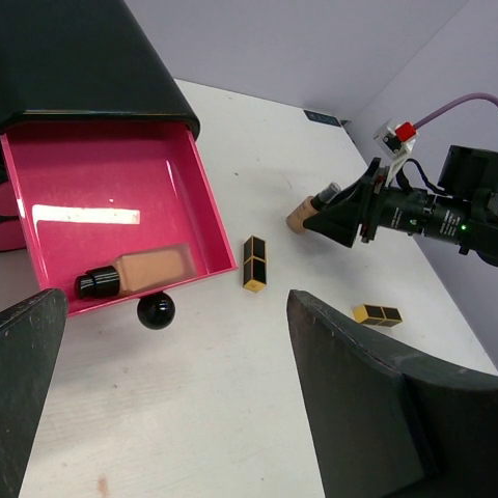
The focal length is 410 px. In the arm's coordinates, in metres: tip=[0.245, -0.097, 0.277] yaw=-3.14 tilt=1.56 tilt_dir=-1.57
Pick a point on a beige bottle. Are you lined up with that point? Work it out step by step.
Beige bottle: at (136, 272)
Going straight down, the gripper lands at: (42, 449)
Gap right in the image ≈ 0.023 m
Gap up in the image ≈ 0.102 m
Image right, in the arm's axes = (cos(yaw), sin(yaw)) = (cos(-3.14), sin(-3.14)) = (-1.000, -0.002)
Image up, in the arm's axes = (-sin(yaw), cos(yaw)) = (0.002, -1.000)
Move = gap right × image right + gap up × image up = 0.023 × (-1.000, -0.002) + 0.102 × (0.002, -1.000) = (-0.023, -0.102) m
New position = tip + move = (0.245, -0.097) + (-0.023, -0.102) = (0.222, -0.199) m
Distance to move = √((-0.023)² + (-0.102)²) = 0.105 m
Lined up (within 0.02 m)? 0.105 ≥ 0.02, so no
